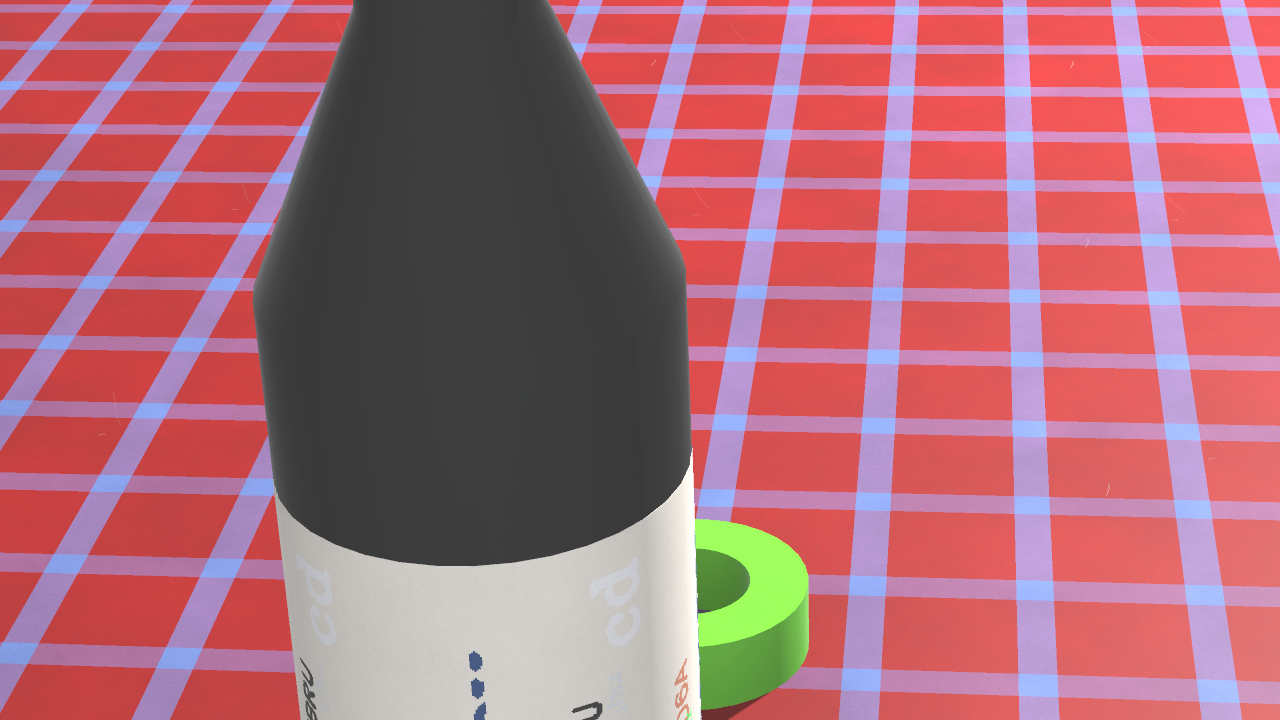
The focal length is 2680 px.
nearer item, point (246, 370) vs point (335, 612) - point (335, 612)
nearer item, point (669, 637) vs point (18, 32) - point (669, 637)
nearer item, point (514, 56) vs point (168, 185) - point (514, 56)
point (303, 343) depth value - 18 in
